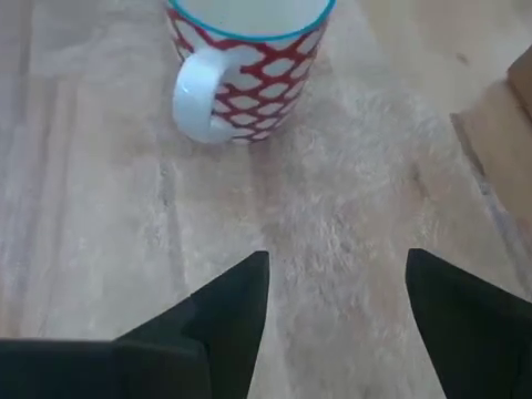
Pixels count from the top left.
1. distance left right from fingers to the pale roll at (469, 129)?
I can't tell, because I don't see any pale roll.
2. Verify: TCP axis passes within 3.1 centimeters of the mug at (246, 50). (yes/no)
no
